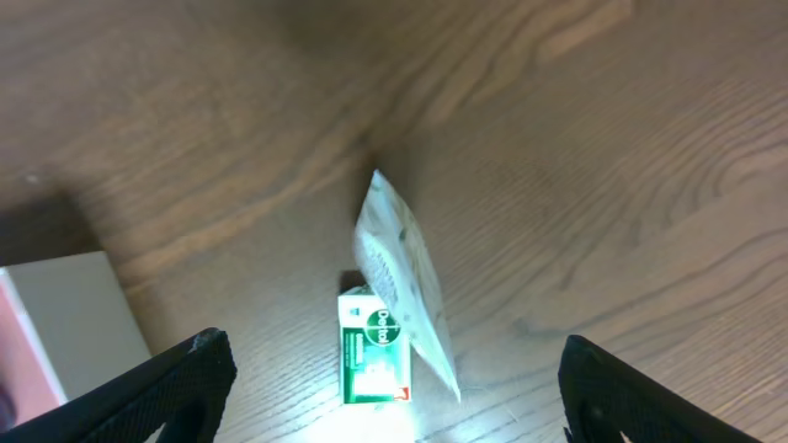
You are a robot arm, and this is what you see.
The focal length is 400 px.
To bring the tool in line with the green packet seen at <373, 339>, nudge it left.
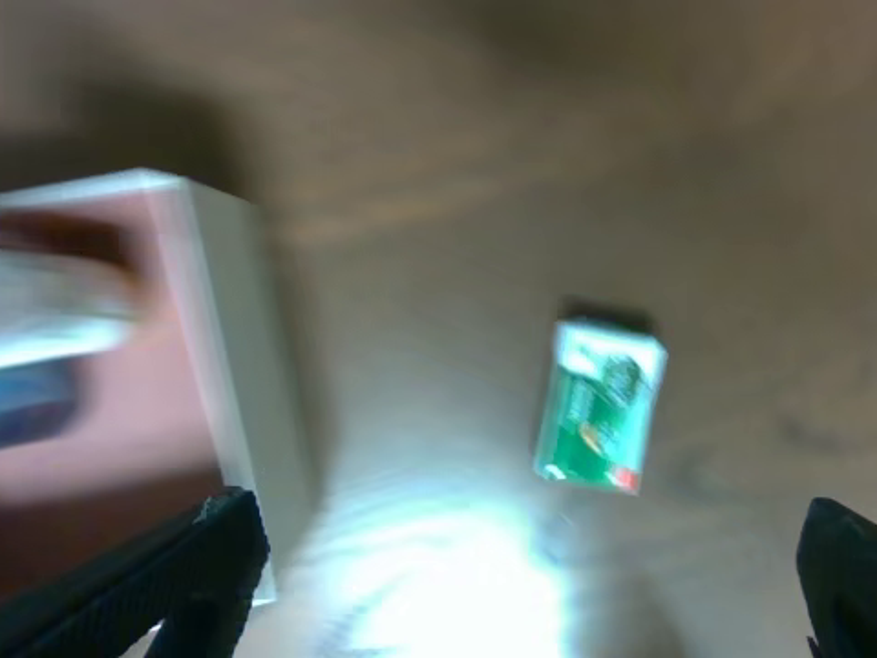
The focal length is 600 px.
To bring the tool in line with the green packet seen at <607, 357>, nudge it right.
